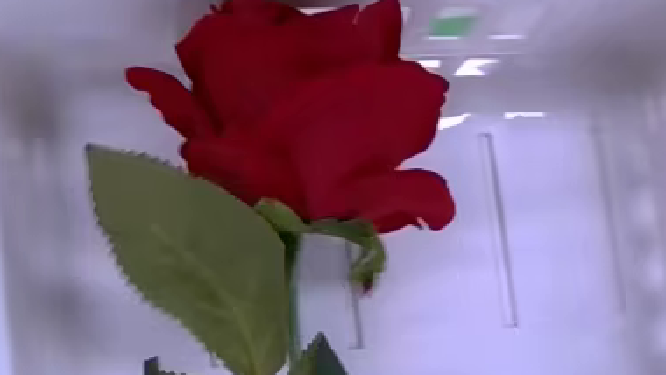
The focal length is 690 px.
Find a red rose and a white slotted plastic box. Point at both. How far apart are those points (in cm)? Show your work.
Red rose: pixel (337, 113), depth ≈ 19.6 cm
White slotted plastic box: pixel (609, 326), depth ≈ 26.8 cm
Offset across the image ≈ 12.4 cm
Depth offset = 26.8 - 19.6 = 7.2 cm
Distance = √(offset across the image² + depth offset²) = √(12.4² + 7.2²) = 14.3 cm
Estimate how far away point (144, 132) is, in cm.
23.8
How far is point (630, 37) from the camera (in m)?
0.250
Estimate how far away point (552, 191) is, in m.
0.270
